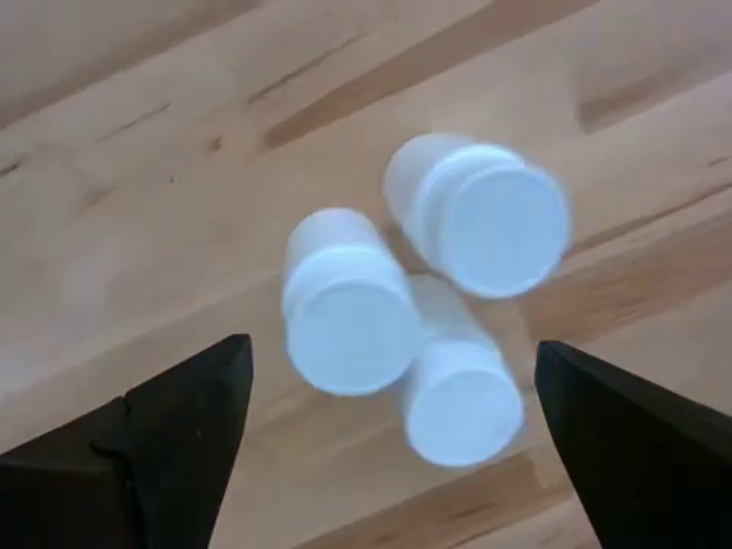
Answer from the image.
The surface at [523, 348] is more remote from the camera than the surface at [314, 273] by 9.3 centimetres.
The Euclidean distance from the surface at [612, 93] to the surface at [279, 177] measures 13.1 centimetres.
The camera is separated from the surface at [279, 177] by 18.5 centimetres.
